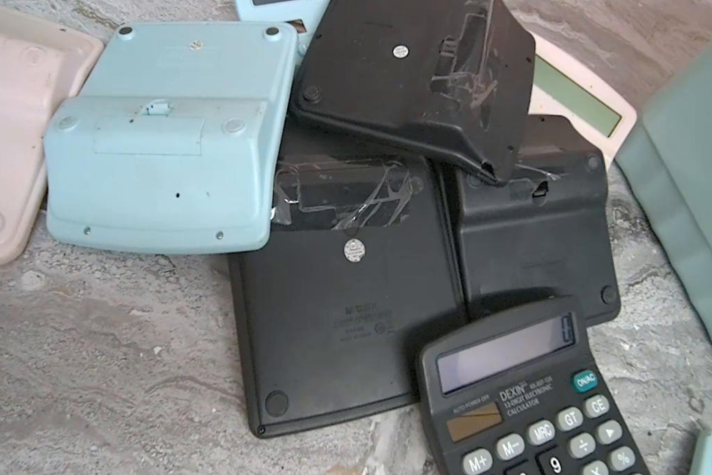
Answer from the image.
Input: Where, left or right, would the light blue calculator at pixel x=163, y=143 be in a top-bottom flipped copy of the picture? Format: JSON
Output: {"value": "left"}
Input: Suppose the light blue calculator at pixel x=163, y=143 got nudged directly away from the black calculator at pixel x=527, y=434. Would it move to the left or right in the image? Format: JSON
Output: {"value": "left"}
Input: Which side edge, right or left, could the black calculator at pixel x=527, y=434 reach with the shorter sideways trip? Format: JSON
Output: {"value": "right"}
